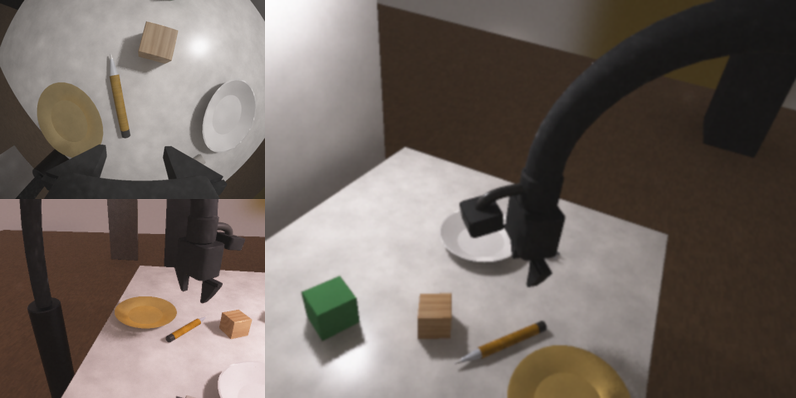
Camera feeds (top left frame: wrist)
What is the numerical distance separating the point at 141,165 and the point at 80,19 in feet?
1.063

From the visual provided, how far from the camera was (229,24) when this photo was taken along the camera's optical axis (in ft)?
0.535

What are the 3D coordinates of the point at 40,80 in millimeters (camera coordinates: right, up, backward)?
(-205, 42, -214)

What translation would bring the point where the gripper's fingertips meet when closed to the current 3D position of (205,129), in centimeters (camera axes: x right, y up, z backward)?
(13.2, -0.9, -9.0)

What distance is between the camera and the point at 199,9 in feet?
0.541

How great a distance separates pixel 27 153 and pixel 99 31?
213.9cm

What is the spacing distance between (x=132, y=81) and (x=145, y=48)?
6.7 cm

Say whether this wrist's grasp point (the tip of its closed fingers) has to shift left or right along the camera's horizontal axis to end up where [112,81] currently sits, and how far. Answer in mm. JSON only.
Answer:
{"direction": "left", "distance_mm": 34}

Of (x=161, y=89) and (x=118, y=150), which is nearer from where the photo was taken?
(x=161, y=89)

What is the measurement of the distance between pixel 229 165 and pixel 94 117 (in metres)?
0.373

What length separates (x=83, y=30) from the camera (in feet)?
0.620

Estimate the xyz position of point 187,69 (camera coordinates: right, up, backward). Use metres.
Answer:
(0.095, 0.052, -0.192)

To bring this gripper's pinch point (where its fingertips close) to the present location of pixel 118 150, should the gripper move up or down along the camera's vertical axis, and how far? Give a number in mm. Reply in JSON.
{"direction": "down", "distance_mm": 57}

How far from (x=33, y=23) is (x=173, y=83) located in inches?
14.03

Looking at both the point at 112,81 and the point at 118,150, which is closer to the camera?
the point at 112,81

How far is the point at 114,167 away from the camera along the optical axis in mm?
242

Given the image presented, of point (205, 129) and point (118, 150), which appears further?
point (118, 150)

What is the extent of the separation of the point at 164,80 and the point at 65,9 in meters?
0.253

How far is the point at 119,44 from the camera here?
191 mm

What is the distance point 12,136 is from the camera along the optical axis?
1.228 m

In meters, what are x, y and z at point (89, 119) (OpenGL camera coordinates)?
(-0.079, -0.038, -0.213)

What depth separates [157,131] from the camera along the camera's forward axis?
0.712 feet

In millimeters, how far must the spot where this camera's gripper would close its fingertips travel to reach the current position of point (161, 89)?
128

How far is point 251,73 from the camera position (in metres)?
0.178

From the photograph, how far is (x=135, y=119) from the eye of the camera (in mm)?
215
